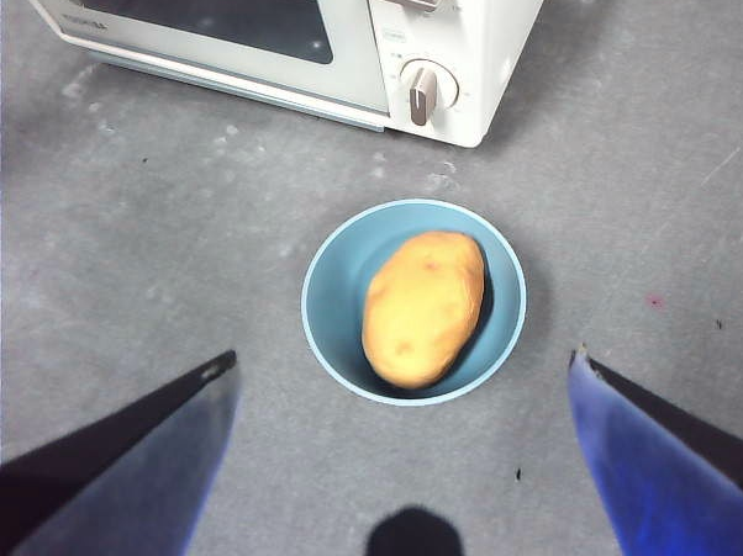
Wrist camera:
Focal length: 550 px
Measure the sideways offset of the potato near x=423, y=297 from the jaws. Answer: right 1.1 cm
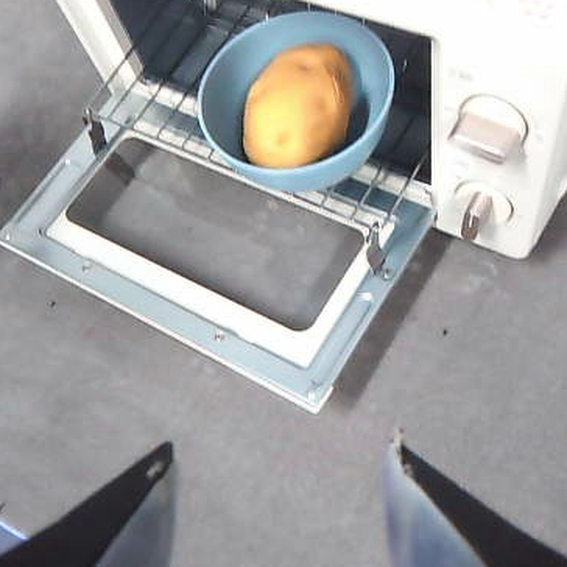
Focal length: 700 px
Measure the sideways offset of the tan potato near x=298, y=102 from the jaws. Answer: right 1.0 cm
